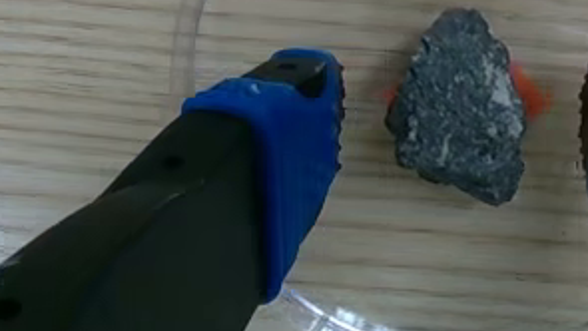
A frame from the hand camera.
Do you know how wide the grey mineral is, in millimeters? Format: JSON -> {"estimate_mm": 19}
